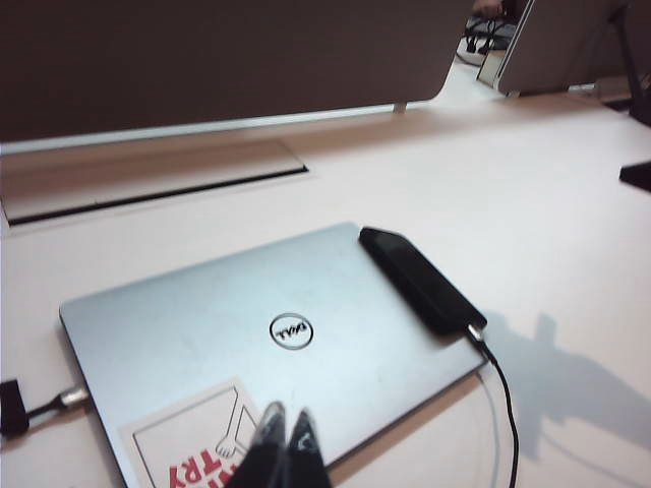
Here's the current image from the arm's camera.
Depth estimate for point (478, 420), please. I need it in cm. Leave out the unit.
40.8
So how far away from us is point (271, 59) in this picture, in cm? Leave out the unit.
66.4
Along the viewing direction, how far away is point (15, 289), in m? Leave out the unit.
0.414
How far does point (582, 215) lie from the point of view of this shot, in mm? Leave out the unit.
749
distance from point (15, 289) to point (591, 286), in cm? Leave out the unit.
64.4
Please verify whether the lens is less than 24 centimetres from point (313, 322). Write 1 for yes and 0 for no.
0
